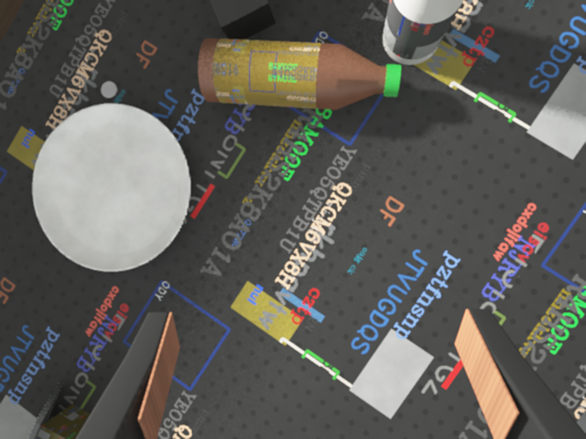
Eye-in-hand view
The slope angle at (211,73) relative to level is 22°.
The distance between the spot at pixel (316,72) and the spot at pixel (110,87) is 0.249 m.
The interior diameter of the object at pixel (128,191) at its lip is 0.184 m.
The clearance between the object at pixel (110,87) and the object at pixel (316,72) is 0.118 m.
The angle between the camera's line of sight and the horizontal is 83°.
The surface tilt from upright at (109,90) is 90°.
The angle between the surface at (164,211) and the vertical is 90°.
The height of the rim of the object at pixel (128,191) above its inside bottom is 0.013 m.
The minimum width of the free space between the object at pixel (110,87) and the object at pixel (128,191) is 0.016 m.
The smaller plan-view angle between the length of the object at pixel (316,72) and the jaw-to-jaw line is 6°.
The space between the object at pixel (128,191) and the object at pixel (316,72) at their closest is 0.055 m.
